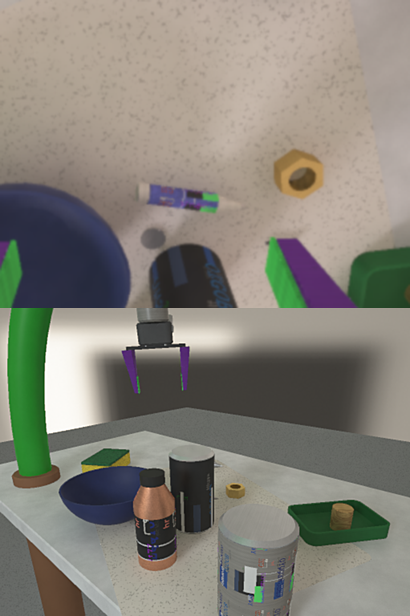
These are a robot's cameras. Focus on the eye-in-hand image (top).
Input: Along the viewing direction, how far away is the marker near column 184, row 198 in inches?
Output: The camera is 13.1 inches from the marker near column 184, row 198.
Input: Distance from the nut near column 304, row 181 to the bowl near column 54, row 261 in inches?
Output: Just about 8.5 inches.
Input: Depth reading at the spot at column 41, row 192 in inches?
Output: Close to 10.2 inches.
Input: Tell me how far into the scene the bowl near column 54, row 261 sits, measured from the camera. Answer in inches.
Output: Roughly 13.7 inches from the viewpoint.
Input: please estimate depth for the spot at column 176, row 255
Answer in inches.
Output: The camera is 13.9 inches from the spot at column 176, row 255.
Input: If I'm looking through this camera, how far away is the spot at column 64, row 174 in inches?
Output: It's about 12.5 inches away.
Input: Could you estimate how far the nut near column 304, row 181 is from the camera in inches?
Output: It's roughly 14.1 inches from the lens.
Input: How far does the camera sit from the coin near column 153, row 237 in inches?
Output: It's about 14.1 inches away.
